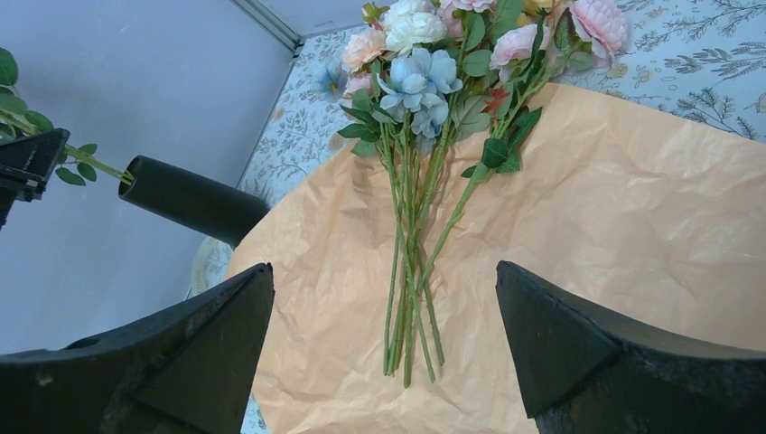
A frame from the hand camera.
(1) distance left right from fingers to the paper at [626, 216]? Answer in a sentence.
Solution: Compared with the fingertips, the paper sits off to the side by 0.197 m to the right.
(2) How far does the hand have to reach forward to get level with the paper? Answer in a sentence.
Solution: The paper lies ahead of the gripper tips, along the gripper axis, by 0.125 m.
